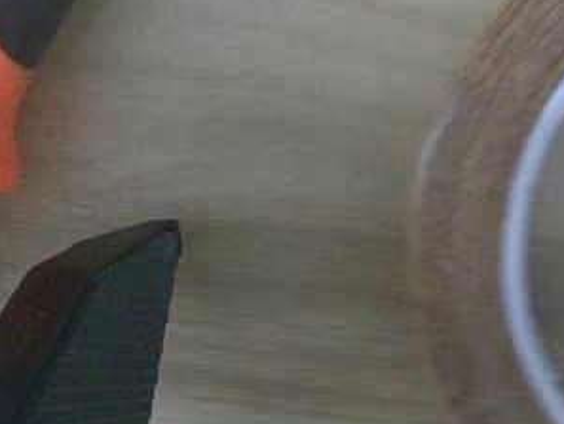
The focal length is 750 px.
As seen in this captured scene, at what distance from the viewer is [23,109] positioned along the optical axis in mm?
105

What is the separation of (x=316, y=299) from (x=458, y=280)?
2.0 centimetres

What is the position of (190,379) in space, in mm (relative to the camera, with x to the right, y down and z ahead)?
(-12, 23, 107)

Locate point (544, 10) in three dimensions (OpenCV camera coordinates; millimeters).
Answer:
(37, -29, 102)

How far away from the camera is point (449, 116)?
10.3 centimetres

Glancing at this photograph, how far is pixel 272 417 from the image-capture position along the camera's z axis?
107 millimetres

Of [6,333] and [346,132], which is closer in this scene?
[6,333]

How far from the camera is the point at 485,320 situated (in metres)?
0.102

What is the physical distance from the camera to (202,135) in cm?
10.6

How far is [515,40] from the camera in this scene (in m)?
0.102

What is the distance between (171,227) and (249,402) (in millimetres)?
31

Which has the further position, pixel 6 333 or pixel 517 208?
pixel 517 208

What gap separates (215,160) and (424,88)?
0.102ft

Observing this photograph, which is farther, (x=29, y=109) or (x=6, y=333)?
(x=29, y=109)

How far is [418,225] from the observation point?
103 millimetres

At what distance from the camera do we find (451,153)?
10.3 centimetres

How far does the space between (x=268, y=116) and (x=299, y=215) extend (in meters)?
0.015

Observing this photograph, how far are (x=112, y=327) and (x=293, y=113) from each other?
0.041 m

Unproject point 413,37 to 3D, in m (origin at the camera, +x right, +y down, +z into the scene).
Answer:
(0.019, -0.025, 0.103)

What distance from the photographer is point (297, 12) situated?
0.105 metres
